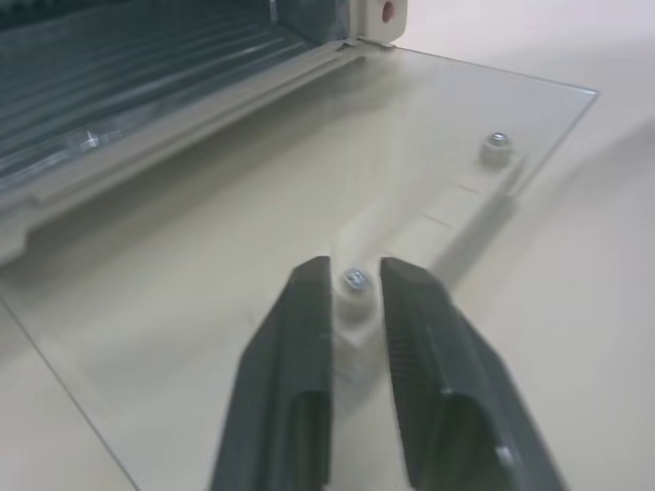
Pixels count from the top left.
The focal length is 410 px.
Prompt: How far off is the surface at (16, 346) from whoever took this picture?
[a] 33.7 centimetres [b] 14.3 centimetres [c] 22.0 centimetres
Response: b

Prompt: The surface at (569, 181) farther than the surface at (435, 252) by?
[a] 5.3 centimetres [b] 10.0 centimetres
Response: a

Prompt: Distance from camera: which is greater, the surface at (5, 400) or the surface at (553, 206)?
[a] the surface at (553, 206) [b] the surface at (5, 400)
Response: a

Prompt: What is the depth value of the surface at (242, 363)?
[a] 9.7 centimetres [b] 6.7 centimetres
Response: b

Prompt: Along the viewing direction, how far away is the surface at (454, 183)?
[a] 16.9 centimetres [b] 35.9 centimetres
Response: a

